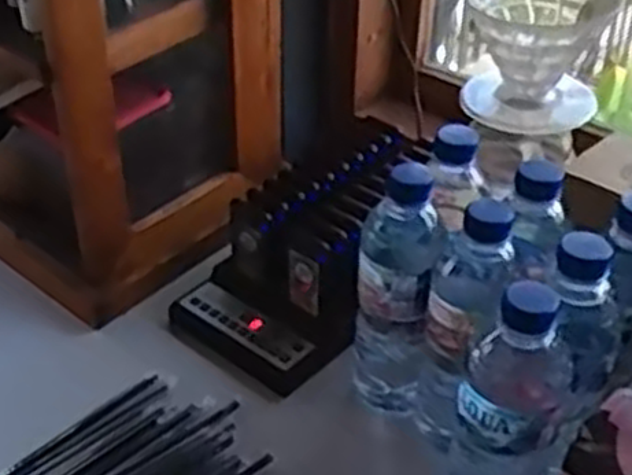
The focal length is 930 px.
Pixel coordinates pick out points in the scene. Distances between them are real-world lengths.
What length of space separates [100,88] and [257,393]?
0.972 feet

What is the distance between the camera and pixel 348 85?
1084 millimetres

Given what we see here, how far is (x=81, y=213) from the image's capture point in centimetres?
84.4

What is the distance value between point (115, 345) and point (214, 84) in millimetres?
273

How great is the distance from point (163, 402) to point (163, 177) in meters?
0.247

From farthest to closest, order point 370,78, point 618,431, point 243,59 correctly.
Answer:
point 370,78, point 243,59, point 618,431

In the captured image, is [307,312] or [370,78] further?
[370,78]

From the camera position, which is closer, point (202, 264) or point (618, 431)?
point (618, 431)

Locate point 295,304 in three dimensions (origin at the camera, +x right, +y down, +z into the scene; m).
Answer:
(-0.021, 0.061, 0.859)

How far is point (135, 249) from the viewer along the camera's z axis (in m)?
0.883

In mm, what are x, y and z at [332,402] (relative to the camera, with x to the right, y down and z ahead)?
(12, 142, 813)

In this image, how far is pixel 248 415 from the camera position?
0.785m

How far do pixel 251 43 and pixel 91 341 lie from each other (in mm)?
328

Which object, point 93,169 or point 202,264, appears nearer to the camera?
point 93,169

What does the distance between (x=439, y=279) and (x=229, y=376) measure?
22.6 cm

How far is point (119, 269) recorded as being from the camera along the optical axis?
879 millimetres

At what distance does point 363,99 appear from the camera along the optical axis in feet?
3.598

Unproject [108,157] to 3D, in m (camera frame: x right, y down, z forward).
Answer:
(-0.188, -0.073, 0.823)

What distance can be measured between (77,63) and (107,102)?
53mm

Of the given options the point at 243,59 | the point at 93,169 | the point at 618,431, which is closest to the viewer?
the point at 618,431

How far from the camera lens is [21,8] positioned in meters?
0.765

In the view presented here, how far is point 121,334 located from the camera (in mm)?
861

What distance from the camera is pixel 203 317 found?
86.2cm
